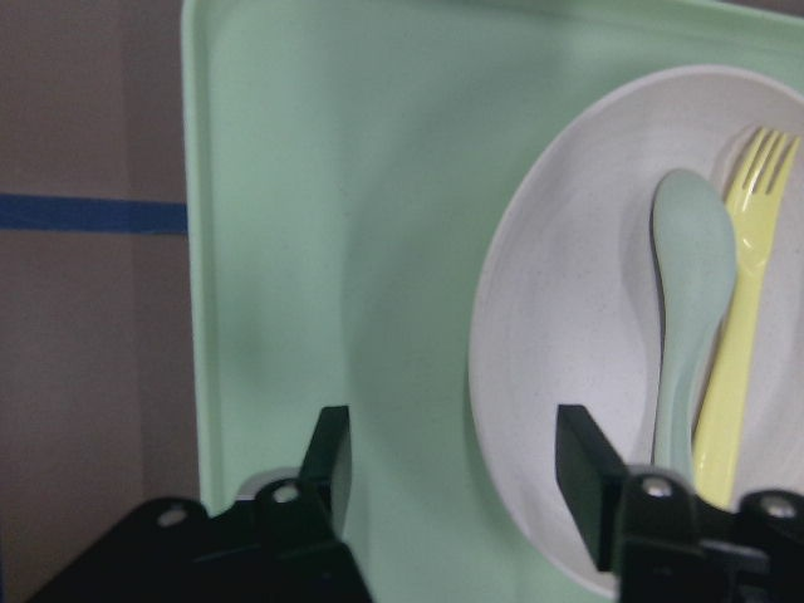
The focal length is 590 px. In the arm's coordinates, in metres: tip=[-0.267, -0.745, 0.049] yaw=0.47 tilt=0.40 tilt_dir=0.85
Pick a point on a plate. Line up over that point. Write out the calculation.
Plate: pixel (568, 314)
Where the gripper would land: (407, 409)
Offset right in the picture: about 0.061 m
Offset up in the picture: about 0.030 m
Picture right, in the arm's axes = (cos(yaw), sin(yaw)) = (cos(0.47), sin(0.47)) = (0.892, 0.453)
Picture up, in the arm's axes = (-sin(yaw), cos(yaw)) = (-0.453, 0.892)
Move = offset right * picture right + offset up * picture up = 0.061 * (0.892, 0.453) + 0.030 * (-0.453, 0.892) = (0.041, 0.054) m
Target = tip + move = (-0.267, -0.745) + (0.041, 0.054) = (-0.226, -0.691) m
Distance to move = sqrt(0.041^2 + 0.054^2) = 0.068 m
Lined up before the move (within 0.02 m)? 0.068 >= 0.02, so no
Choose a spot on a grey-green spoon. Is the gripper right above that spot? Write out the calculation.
Grey-green spoon: pixel (694, 233)
Where the gripper would land: (407, 409)
Offset right in the picture: about 0.107 m
Offset up in the picture: about 0.059 m
Picture right, in the arm's axes = (cos(yaw), sin(yaw)) = (cos(0.47), sin(0.47)) = (0.892, 0.453)
Picture up, in the arm's axes = (-sin(yaw), cos(yaw)) = (-0.453, 0.892)
Move = offset right * picture right + offset up * picture up = 0.107 * (0.892, 0.453) + 0.059 * (-0.453, 0.892) = (0.069, 0.101) m
Target = tip + move = (-0.267, -0.745) + (0.069, 0.101) = (-0.198, -0.644) m
Distance to move = sqrt(0.069^2 + 0.101^2) = 0.122 m
Lined up (within 0.02 m)? 0.122 >= 0.02, so no
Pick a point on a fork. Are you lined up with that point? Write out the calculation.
Fork: pixel (760, 179)
Where the gripper would land: (407, 409)
Offset right in the picture: about 0.145 m
Offset up in the picture: about 0.080 m
Picture right, in the arm's axes = (cos(yaw), sin(yaw)) = (cos(0.47), sin(0.47)) = (0.892, 0.453)
Picture up, in the arm's axes = (-sin(yaw), cos(yaw)) = (-0.453, 0.892)
Move = offset right * picture right + offset up * picture up = 0.145 * (0.892, 0.453) + 0.080 * (-0.453, 0.892) = (0.093, 0.137) m
Target = tip + move = (-0.267, -0.745) + (0.093, 0.137) = (-0.174, -0.608) m
Distance to move = sqrt(0.093^2 + 0.137^2) = 0.166 m
Lined up (within 0.02 m)? 0.166 >= 0.02, so no
